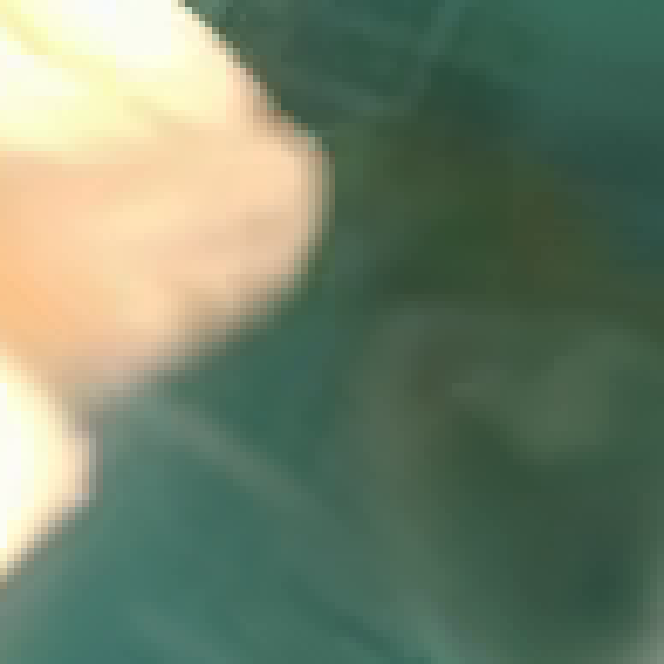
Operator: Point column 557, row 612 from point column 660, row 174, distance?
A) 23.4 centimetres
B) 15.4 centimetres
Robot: B) 15.4 centimetres
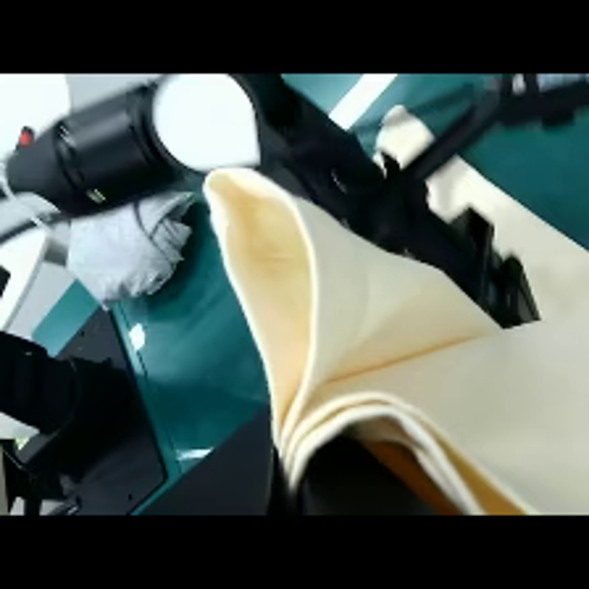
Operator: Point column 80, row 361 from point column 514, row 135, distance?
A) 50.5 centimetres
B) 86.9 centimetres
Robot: A) 50.5 centimetres
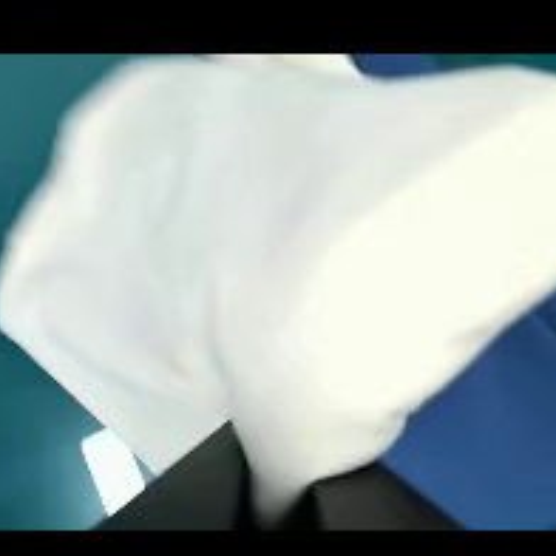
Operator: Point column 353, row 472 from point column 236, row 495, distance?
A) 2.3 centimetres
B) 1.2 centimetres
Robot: A) 2.3 centimetres
